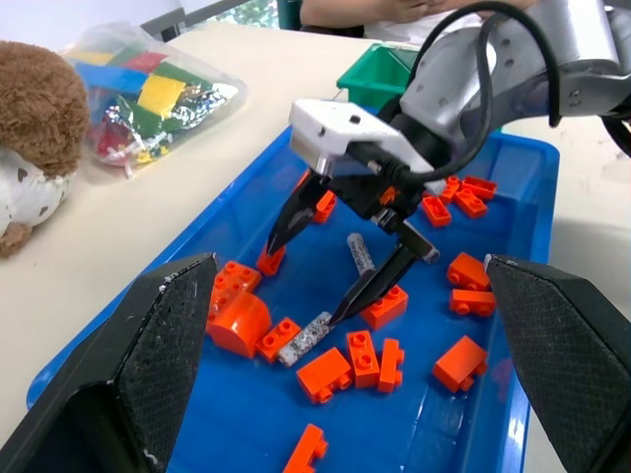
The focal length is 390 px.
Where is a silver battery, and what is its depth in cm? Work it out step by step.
Location: (314, 332)
Endpoints: (282, 362), (330, 317)
Apparent size = √((330 - 282)² + (362 - 317)²) = 66 px
Real size ≈ 4.3 cm
Depth = focal length × real size / apparent size = 390 × 4.3 / 66 = 25.4 cm
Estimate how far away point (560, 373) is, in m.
0.071
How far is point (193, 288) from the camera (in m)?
0.085
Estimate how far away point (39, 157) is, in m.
0.319
